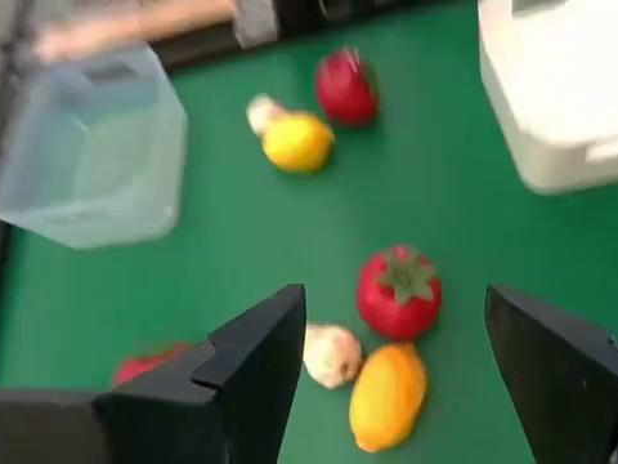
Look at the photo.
Since the yellow lemon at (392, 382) won't move, the white bin at (600, 83) must go to the left in the image to meet it.
To reach the white garlic bulb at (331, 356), the white bin at (600, 83) would have to move horizontally in the image, toward the left.
With respect to the red fruit at (401, 285), the white bin at (600, 83) is positioned to the right in the frame.
the on-screen vertical direction for getting the yellow lemon to the white bin at (600, 83) is up
The way the white bin at (600, 83) must go, vertically in the frame, to land at the red fruit at (401, 285) is down.
In this shot, the vertical image direction of the white bin at (600, 83) with respect to the white garlic bulb is up.
